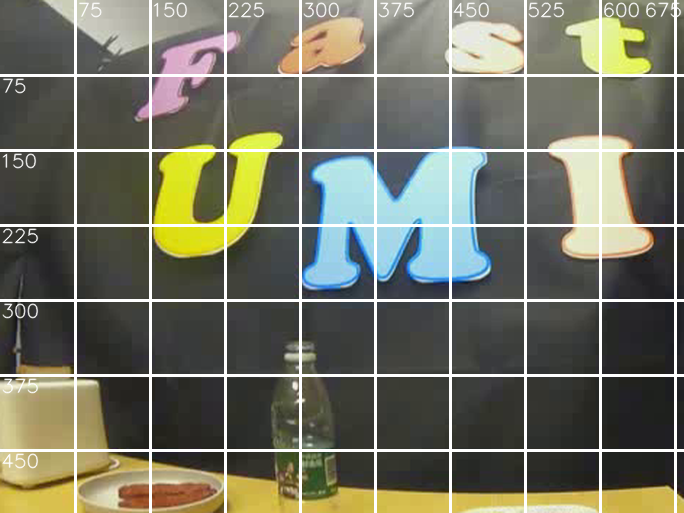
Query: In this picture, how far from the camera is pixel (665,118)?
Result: That's 78.1 centimeters.
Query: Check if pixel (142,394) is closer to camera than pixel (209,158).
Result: Yes.
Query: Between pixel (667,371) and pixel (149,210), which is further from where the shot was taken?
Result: It's pixel (149,210).
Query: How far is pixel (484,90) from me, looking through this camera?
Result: Approximately 94.4 centimeters.
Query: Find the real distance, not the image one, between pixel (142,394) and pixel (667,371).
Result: 97.3 centimeters or so.
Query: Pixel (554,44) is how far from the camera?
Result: About 96.2 centimeters.
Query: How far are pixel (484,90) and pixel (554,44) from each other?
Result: Just about 25.3 centimeters.
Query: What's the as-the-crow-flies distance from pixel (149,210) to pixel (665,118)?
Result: Close to 111.0 centimeters.
